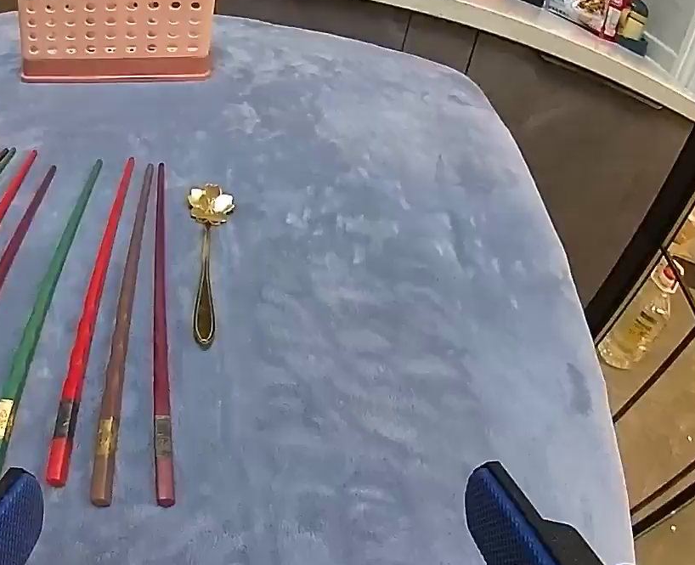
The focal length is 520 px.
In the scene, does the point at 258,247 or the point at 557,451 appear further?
the point at 258,247

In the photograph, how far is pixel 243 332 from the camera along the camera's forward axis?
10.31 inches

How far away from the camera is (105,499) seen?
0.180 meters

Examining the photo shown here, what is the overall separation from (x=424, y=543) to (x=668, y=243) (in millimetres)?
1198

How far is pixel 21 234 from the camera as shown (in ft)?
0.887

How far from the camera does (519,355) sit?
0.989 ft

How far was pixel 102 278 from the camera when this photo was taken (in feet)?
0.859

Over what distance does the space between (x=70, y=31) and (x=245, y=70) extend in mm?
180

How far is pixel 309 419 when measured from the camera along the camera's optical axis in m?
0.236

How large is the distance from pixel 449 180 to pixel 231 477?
11.96 inches

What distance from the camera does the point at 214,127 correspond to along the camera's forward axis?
402 mm

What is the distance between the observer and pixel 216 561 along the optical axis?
17.7 cm

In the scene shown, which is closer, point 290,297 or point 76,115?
point 290,297

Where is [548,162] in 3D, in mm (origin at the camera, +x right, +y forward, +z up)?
(412, 998, 244)

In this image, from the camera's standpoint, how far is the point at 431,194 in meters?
0.400

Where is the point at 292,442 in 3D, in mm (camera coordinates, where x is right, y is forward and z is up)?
(-23, 225, -71)

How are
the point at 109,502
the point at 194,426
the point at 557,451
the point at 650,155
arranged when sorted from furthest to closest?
the point at 650,155, the point at 557,451, the point at 194,426, the point at 109,502

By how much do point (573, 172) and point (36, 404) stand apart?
1.051m

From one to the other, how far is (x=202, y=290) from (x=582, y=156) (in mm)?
940

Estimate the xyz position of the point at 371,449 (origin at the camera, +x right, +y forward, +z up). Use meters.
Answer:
(0.012, 0.233, -0.076)

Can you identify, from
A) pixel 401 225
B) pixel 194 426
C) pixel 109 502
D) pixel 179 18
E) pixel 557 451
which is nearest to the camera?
pixel 109 502

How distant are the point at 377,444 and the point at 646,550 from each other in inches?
49.62
